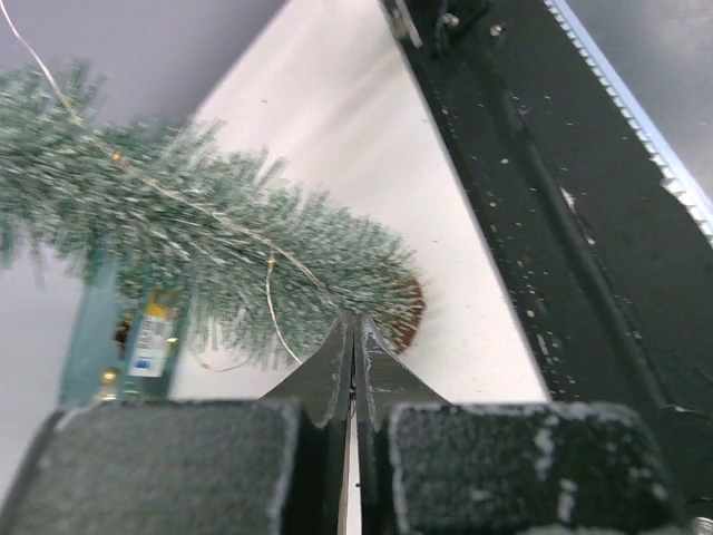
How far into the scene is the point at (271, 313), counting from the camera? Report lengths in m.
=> About 0.271 m
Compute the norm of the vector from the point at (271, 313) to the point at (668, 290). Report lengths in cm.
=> About 24.7 cm
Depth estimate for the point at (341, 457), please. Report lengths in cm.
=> About 5.4 cm
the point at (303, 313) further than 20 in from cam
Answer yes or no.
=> No
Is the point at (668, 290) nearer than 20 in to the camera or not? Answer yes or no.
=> Yes
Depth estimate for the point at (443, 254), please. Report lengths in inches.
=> About 15.2 in
